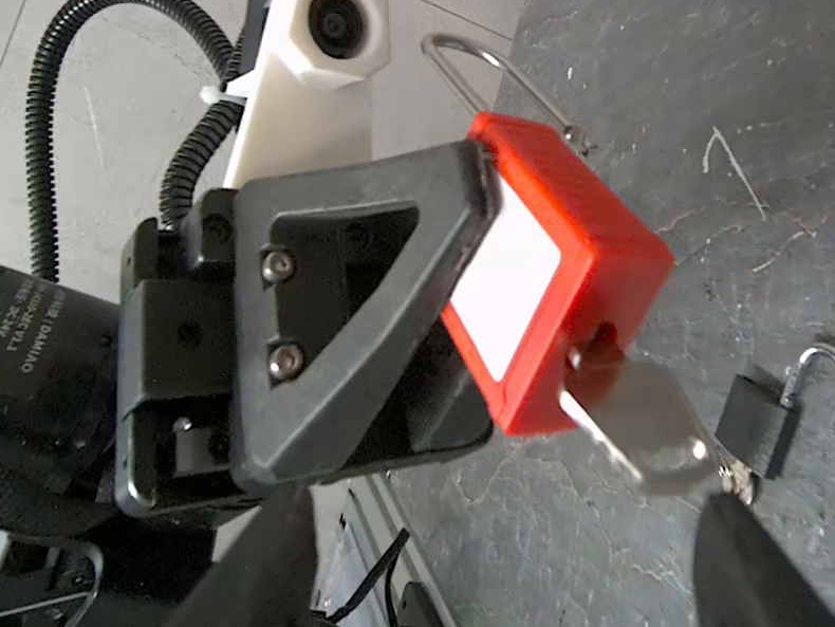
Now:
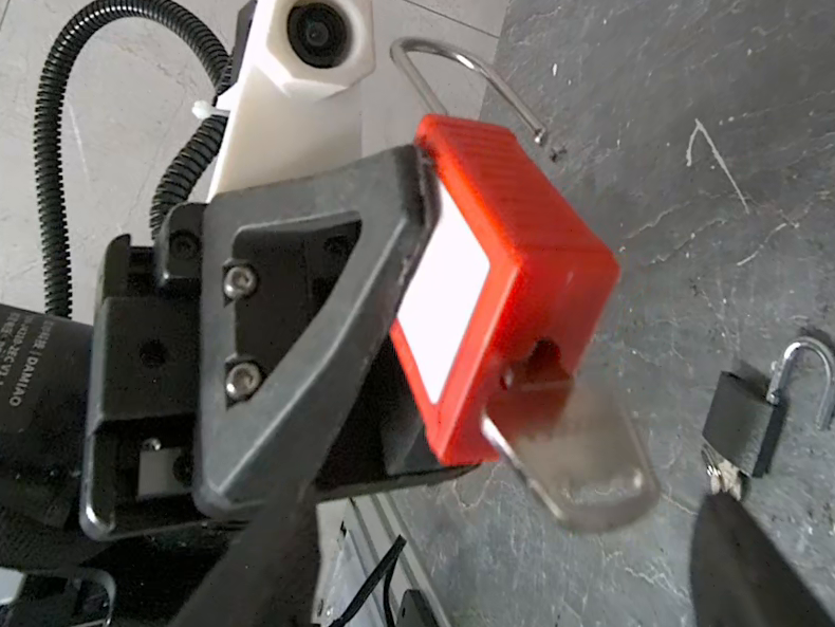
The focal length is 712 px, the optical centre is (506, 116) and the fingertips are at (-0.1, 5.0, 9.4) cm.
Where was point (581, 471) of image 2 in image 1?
[648, 442]
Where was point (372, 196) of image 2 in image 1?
[430, 187]
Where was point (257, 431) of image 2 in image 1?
[305, 409]
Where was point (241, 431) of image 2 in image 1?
[288, 410]
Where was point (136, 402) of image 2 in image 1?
[175, 382]
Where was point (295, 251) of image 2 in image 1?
[327, 237]
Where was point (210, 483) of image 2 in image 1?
[255, 459]
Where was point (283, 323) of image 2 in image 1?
[318, 306]
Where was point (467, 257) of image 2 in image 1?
[534, 246]
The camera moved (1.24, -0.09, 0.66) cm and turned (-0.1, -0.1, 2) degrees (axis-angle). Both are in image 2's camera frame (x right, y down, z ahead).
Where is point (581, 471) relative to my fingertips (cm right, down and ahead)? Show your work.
Match in image 1: (648, 442)
Lens distortion: small
With the camera's turn undone = (648, 442) rotated by (0.1, 0.1, -2) degrees = (660, 435)
Disparity in x = 660 − 581 = 79 px
Pixels from centre = 660 − 506 = 154 px
Depth = (focal length × move right − pixels from centre × move ahead) ÷ disparity = (712 × 1.24 − 154 × 0.66) ÷ 79 = (882.88 − 101.64) ÷ 79 = 781.24 ÷ 79 = 9.9 cm
Right of the camera ≈ 1.1 cm
Down from the camera ≈ 4.6 cm
Offset = (right, down, depth) − fingertips = (1.1, 4.6, 9.9) − (-0.1, 5.0, 9.4) = (1.2, -0.4, 0.5) cm
Between the fingers? maybe
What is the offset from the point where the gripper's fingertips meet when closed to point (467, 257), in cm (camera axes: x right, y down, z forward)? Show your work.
Match in image 1: (534, 246)
Lens distortion: small
With the camera's turn undone = (534, 246) rotated by (0.1, 0.1, -2) degrees = (540, 244)
Disparity in x = 540 − 467 = 73 px
Pixels from centre = 540 − 506 = 34 px
Depth = (focal length × move right − pixels from centre × move ahead) ÷ disparity = (712 × 1.24 − 34 × 0.66) ÷ 73 = (882.88 − 22.44) ÷ 73 = 860.44 ÷ 73 = 11.8 cm
Right of the camera = (x − centre x) × depth ÷ focal length = (467 − 506) × 11.8 ÷ 712 = -0.6 cm
Down from the camera = (y − centre y) × depth ÷ focal length = (257 − 116) × 11.8 ÷ 712 = 2.3 cm
Offset = (right, down, depth) − fingertips = (-0.6, 2.3, 11.8) − (-0.1, 5.0, 9.4) = (-0.5, -2.7, 2.4) cm
Between the fingers? no
